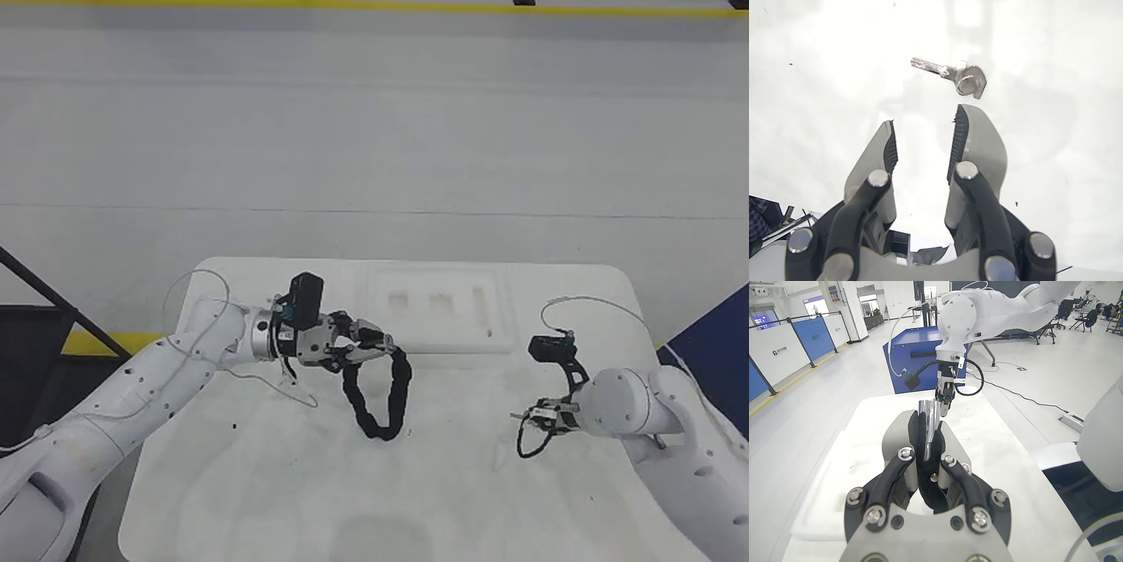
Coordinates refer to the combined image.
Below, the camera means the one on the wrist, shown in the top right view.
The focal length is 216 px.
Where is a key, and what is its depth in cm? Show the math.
Position in the image: (953, 76)
Opposite edges: (916, 68), (985, 84)
Apparent size = √((985 − 916)² + (84 − 68)²) = 71 px
Physical size ≈ 6.0 cm
Depth = focal length × physical size ÷ apparent size = 216 × 6.0 ÷ 71 = 18.3 cm
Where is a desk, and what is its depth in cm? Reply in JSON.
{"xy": [1051, 5], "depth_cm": 13.9}
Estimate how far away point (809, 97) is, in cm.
22.2
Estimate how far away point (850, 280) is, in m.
0.06
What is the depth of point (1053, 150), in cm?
19.5
